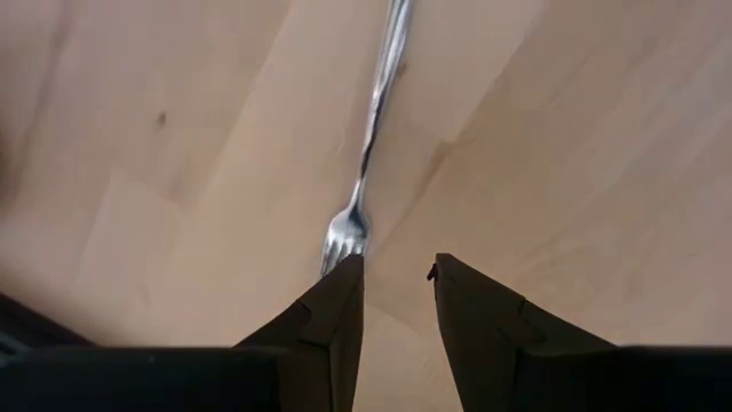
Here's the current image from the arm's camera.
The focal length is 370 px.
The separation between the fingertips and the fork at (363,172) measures 0.08 metres.
